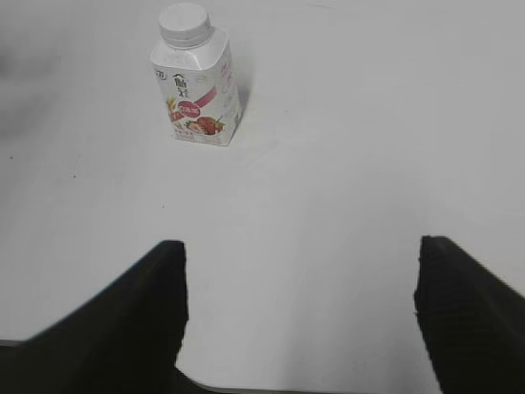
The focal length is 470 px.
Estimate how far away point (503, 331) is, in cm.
7.7
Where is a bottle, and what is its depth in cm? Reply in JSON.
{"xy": [193, 78], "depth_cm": 37.7}
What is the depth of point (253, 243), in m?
0.391
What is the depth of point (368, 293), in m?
0.363
